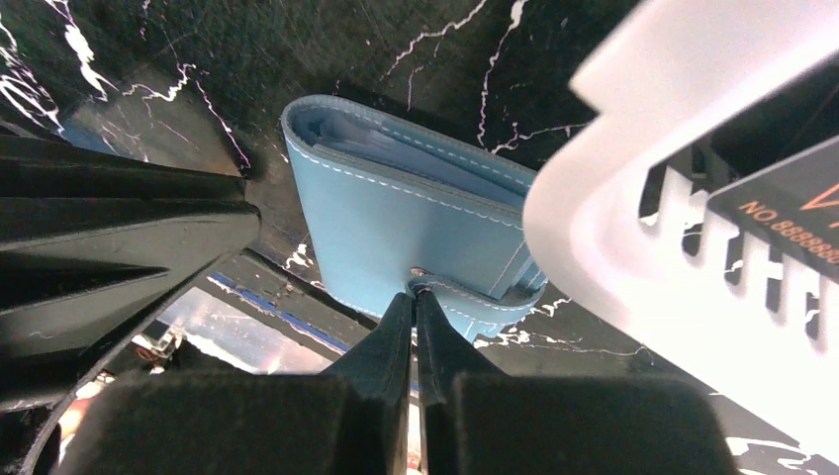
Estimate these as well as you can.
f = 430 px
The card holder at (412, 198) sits 51 mm from the gripper's fingertips.
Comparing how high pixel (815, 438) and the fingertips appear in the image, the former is lower.
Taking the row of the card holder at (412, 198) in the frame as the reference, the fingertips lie below it.
